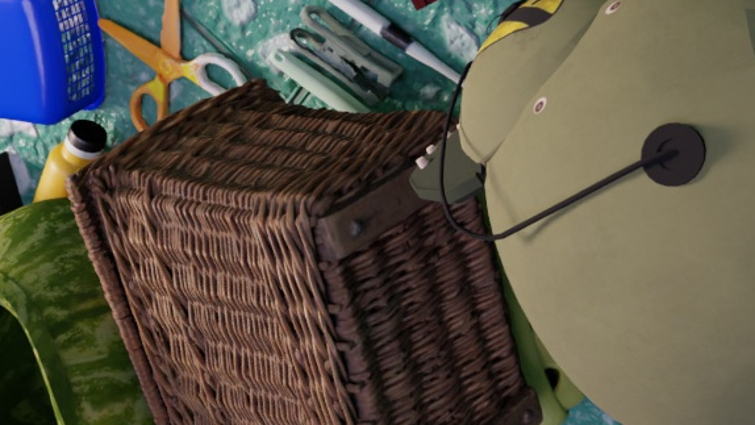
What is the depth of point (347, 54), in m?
0.749
